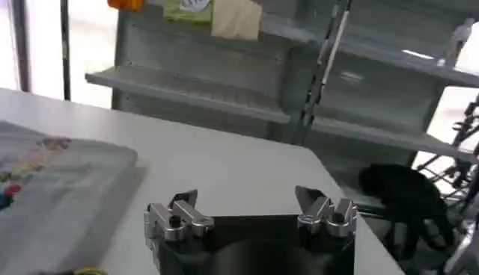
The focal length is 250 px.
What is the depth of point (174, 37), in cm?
133.5
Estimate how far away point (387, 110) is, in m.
1.546
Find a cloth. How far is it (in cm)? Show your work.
Location: (236, 13)
Edge pixels: (213, 17), (260, 21)
Apparent span = sqrt((260 - 213)**2 + (21 - 17)**2) = 47 px
Actual span ~ 18.8 cm
Distance from the camera = focal length * actual span / apparent span = 250 * 18.8 / 47 = 100.0 cm
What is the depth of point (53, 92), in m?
1.640
